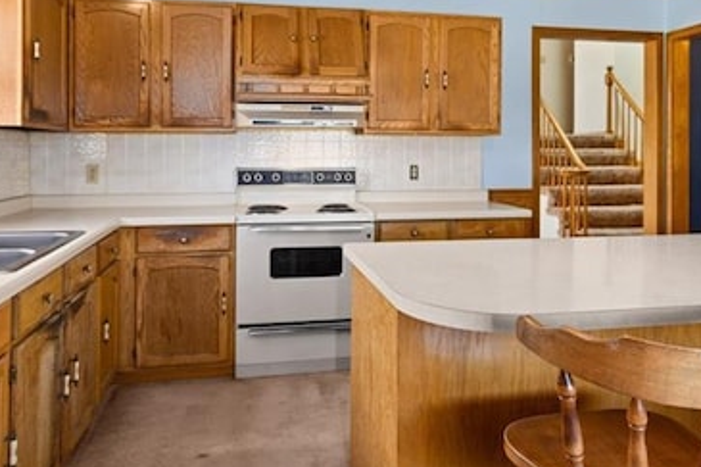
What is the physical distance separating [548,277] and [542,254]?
32cm

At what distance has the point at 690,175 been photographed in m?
3.98

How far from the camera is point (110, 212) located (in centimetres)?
320

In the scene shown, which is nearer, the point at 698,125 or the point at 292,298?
the point at 292,298

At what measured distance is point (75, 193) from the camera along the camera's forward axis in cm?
338

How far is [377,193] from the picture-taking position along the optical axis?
3.73 metres

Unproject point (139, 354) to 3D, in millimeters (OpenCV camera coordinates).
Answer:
(-1103, 616, 3073)

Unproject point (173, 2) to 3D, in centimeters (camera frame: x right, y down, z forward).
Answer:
(-101, -131, 309)

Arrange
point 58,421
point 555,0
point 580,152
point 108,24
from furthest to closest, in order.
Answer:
point 580,152 > point 555,0 > point 108,24 > point 58,421

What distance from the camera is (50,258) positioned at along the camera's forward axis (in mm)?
1910

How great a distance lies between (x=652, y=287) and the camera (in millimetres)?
1359

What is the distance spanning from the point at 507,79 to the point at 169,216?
2.40m

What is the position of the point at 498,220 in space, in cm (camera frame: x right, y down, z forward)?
(88, -9, 337)

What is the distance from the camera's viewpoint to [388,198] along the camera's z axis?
3738mm

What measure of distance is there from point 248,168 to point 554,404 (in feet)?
8.17

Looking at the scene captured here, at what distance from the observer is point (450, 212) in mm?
3319

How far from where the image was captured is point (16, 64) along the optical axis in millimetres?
2312

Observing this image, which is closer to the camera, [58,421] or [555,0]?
[58,421]

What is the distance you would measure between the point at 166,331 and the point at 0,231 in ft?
3.29

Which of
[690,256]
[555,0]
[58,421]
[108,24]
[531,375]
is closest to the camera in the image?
[531,375]

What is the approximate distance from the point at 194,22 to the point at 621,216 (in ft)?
13.1

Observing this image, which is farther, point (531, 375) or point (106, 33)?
point (106, 33)

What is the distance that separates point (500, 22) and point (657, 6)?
1.35 meters
